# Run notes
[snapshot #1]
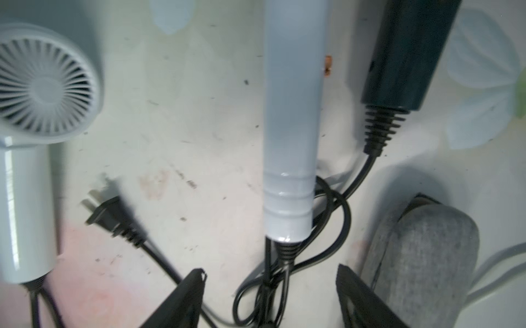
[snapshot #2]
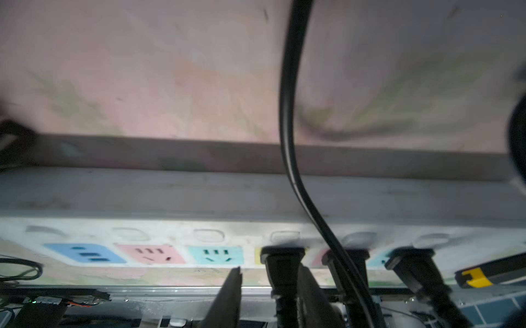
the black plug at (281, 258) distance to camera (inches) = 4.3
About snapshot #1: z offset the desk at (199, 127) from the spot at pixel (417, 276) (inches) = 1.4
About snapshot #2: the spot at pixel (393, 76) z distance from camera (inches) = 2.9
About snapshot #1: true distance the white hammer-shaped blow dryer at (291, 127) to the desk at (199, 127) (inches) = 3.2
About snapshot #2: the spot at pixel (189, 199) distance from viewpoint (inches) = 3.6
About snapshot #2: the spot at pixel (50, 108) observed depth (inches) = 3.2
